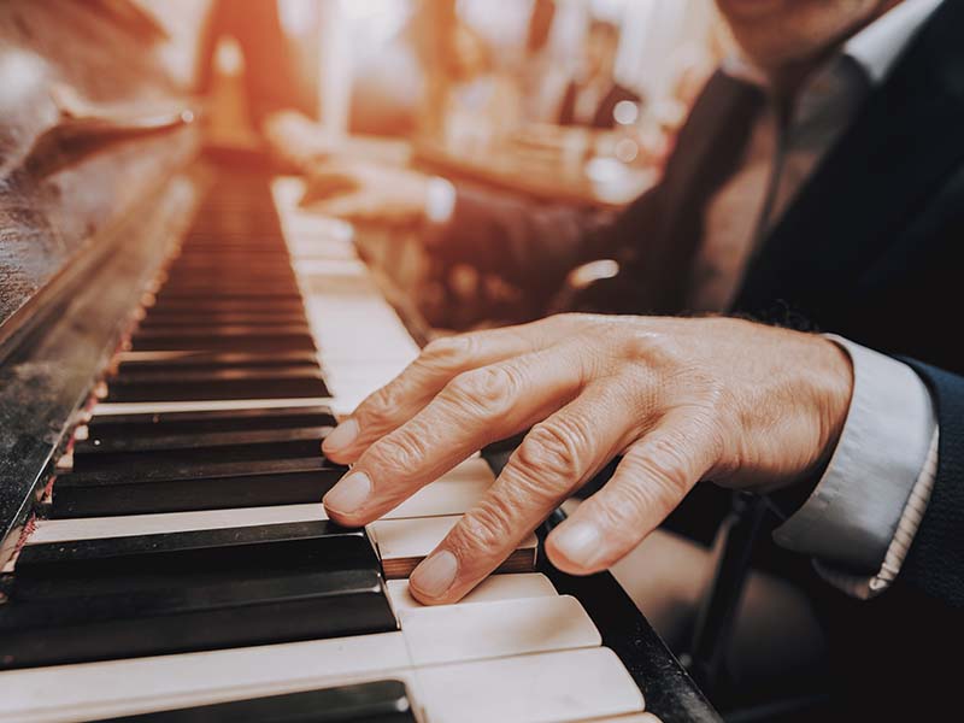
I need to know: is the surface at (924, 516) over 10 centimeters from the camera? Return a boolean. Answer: True
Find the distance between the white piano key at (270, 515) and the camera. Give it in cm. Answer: 24.0 centimeters.
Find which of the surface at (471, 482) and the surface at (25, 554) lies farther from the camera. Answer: The surface at (471, 482).
